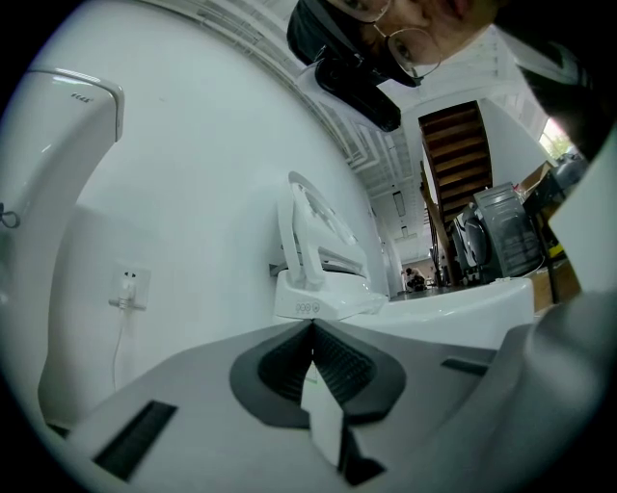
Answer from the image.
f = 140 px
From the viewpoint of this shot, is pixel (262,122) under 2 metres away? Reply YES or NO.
YES.

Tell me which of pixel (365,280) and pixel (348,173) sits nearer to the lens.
Pixel (365,280).

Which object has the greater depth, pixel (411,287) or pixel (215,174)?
Pixel (411,287).

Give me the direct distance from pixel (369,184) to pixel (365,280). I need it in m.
Around 2.993 metres.

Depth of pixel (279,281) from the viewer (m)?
Around 0.384 metres.

